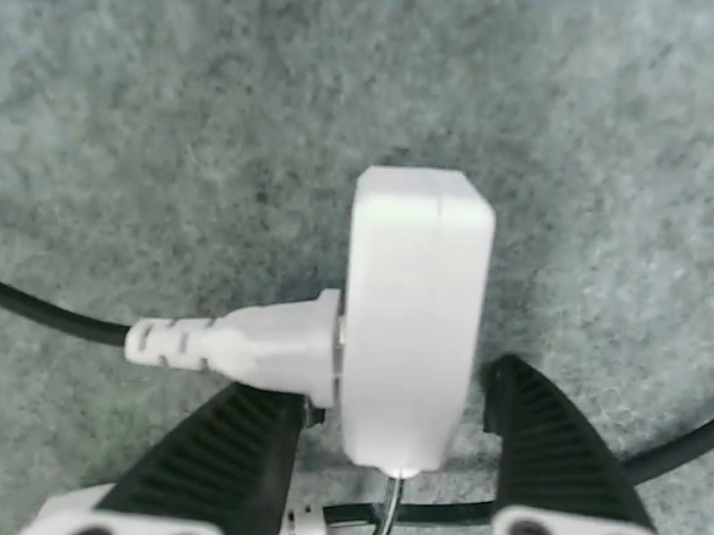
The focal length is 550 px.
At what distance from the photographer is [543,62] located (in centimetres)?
13.8

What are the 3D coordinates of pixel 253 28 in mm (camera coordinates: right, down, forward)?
(-26, -60, 139)

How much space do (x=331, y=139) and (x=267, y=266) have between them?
0.040 m

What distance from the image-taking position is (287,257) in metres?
0.157

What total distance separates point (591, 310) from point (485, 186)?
4.9 cm

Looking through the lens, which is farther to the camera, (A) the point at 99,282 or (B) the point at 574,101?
(A) the point at 99,282

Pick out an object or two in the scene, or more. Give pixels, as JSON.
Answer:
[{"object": "plugged socket", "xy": [413, 301]}]

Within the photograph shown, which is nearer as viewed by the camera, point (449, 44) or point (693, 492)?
point (449, 44)

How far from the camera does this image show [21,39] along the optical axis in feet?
0.464

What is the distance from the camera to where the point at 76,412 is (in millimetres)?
168

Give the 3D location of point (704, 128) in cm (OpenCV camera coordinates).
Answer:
(9.1, -3.6, 14.1)

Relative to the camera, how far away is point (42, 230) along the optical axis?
0.515 ft

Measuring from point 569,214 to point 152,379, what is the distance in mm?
127

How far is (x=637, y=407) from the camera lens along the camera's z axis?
0.167 meters

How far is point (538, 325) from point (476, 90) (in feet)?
0.227

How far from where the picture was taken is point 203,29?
0.139 meters

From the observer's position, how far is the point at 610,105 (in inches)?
5.53
